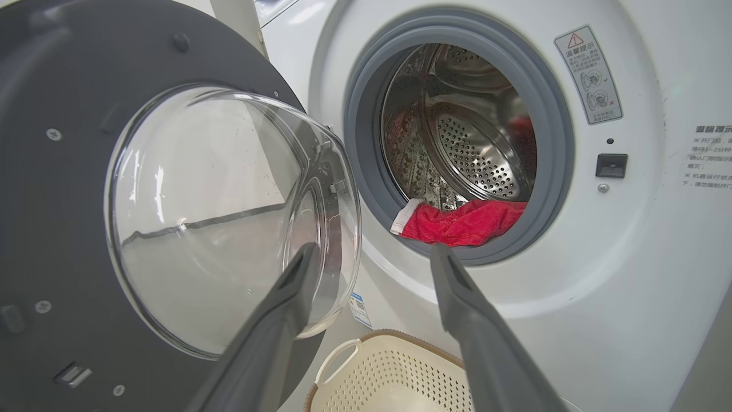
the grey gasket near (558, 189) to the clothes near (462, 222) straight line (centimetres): 16
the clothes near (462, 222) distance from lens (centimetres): 41
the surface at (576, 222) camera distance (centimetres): 27
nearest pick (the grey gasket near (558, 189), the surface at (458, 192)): grey gasket near (558, 189)
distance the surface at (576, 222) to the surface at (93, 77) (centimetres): 41
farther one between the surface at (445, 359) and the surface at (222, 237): surface at (445, 359)
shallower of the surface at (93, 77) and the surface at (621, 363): surface at (93, 77)
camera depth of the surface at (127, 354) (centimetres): 17
